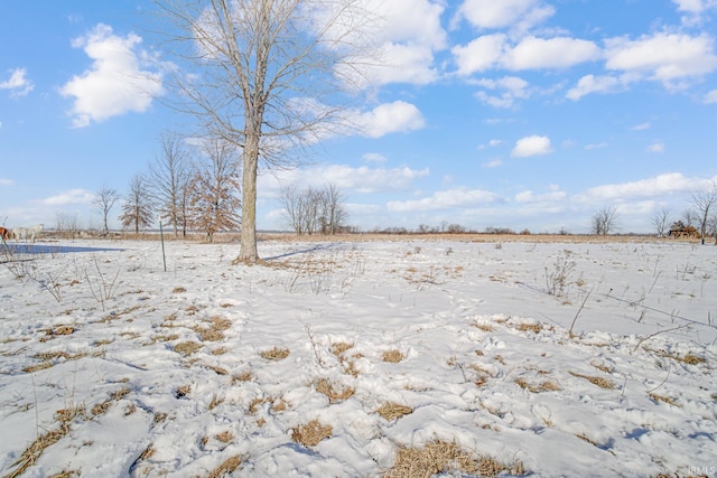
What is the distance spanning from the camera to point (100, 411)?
2182 millimetres

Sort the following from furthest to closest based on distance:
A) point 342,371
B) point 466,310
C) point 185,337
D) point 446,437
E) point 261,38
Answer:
point 261,38 → point 466,310 → point 185,337 → point 342,371 → point 446,437

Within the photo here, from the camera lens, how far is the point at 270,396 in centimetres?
255

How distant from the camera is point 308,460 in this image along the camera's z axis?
6.12ft

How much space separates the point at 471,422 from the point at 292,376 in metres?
1.62

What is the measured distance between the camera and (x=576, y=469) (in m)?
1.78

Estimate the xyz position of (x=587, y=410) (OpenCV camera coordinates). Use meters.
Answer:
(1.81, 1.35, 2.32)

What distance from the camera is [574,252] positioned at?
15.3m

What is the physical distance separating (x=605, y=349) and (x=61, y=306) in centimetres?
775

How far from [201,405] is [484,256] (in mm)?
12605

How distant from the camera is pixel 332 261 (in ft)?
34.5

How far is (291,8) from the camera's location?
27.0ft

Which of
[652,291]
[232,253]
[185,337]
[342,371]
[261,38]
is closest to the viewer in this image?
[342,371]

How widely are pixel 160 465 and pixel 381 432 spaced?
4.68 ft

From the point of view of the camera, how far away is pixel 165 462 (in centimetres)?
183

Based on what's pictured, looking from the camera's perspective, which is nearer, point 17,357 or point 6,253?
point 17,357

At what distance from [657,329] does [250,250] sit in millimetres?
9235

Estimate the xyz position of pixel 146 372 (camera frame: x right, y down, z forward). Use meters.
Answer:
(-2.03, 1.27, 2.81)

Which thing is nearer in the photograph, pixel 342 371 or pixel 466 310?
pixel 342 371

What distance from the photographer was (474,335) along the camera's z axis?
3.86 m

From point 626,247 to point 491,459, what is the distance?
23803 millimetres

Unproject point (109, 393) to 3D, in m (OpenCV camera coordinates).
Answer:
(-2.04, 1.26, 2.40)

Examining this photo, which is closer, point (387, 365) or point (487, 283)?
point (387, 365)
